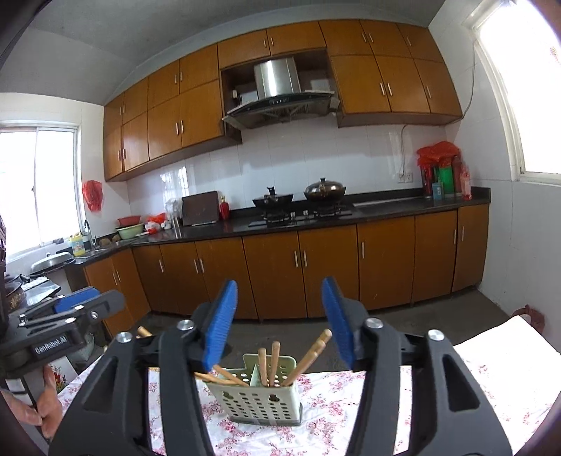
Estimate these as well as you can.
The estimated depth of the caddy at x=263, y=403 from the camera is 24cm.
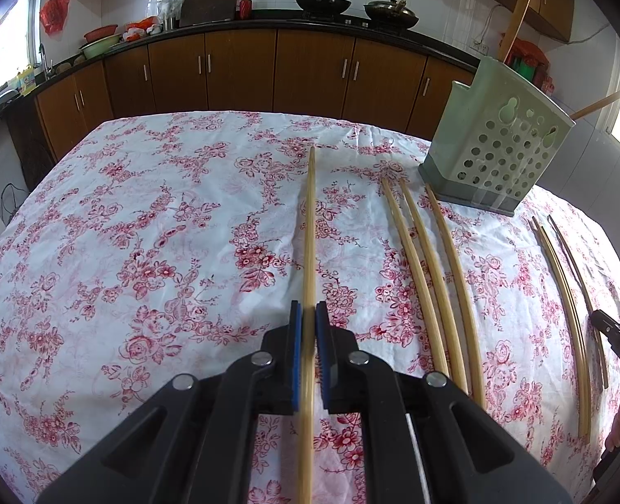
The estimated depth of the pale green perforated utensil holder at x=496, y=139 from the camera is 15cm.
